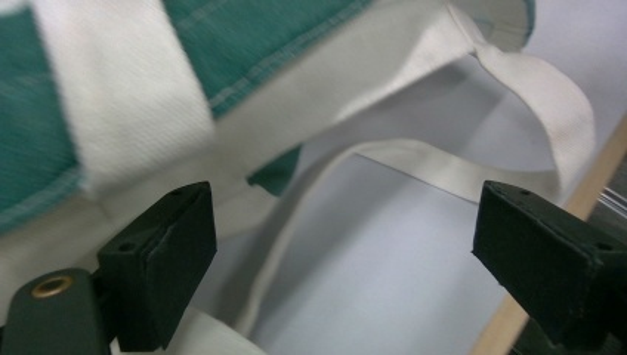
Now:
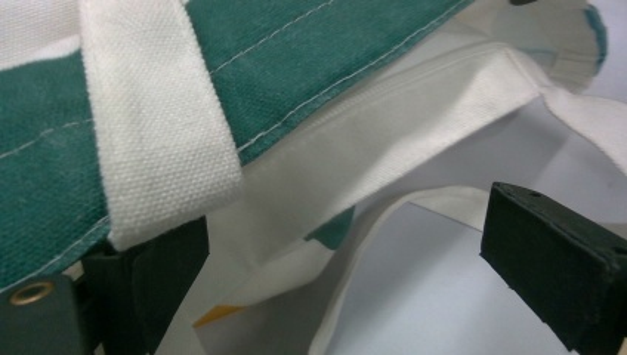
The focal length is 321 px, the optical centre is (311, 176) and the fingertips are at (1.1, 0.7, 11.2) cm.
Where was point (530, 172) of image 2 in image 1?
[467, 129]
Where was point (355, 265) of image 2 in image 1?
[300, 212]
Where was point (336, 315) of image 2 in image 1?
[279, 257]
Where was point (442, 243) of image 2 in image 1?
[387, 192]
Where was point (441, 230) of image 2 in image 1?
[386, 180]
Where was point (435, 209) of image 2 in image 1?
[381, 160]
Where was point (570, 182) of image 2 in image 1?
[501, 140]
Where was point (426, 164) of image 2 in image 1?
[369, 112]
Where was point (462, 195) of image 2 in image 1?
[407, 148]
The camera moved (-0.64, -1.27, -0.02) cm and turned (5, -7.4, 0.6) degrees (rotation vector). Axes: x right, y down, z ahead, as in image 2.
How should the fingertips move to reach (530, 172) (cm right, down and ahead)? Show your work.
Match in image 1: (467, 129)
Lens distortion: small
Corrected for the turn = (467, 129) rotated by (-5, 7.4, -0.6) degrees = (520, 153)
Shift in y = 153 - 172 = -19 px
Pixels from centre = 153 - 176 = -23 px
Depth = (focal length · move down - pixels from centre · move ahead) / shift = (321 · (-1.27) - (-23) · (-0.02)) / (-19) = (-407.67 - 0.46) / (-19) = -408.13 / (-19) = 21.5 cm
Right of the camera = (x - centre x) · depth / focal length = (530 - 311) · 21.5 / 321 = 14.7 cm
Down from the camera = (y - centre y) · depth / focal length = (172 - 176) · 21.5 / 321 = -0.3 cm
Offset = (right, down, depth) - fingertips = (14.7, -0.3, 21.5) - (1.1, 0.7, 11.2) = (13.6, -1.0, 10.3) cm
Between the fingers? no
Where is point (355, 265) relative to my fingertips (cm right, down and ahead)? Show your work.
Match in image 1: (300, 212)
Lens distortion: small
Corrected for the turn = (300, 212) rotated by (-5, 7.4, -0.6) degrees = (342, 241)
Shift in y = 241 - 265 = -24 px
Pixels from centre = 241 - 176 = 65 px
Depth = (focal length · move down - pixels from centre · move ahead) / shift = (321 · (-1.27) - 65 · (-0.02)) / (-24) = (-407.67 - (-1.3)) / (-24) = -406.37 / (-24) = 16.9 cm
Right of the camera = (x - centre x) · depth / focal length = (355 - 311) · 16.9 / 321 = 2.3 cm
Down from the camera = (y - centre y) · depth / focal length = (265 - 176) · 16.9 / 321 = 4.7 cm
Offset = (right, down, depth) - fingertips = (2.3, 4.7, 16.9) - (1.1, 0.7, 11.2) = (1.2, 4.0, 5.7) cm
Between the fingers? no
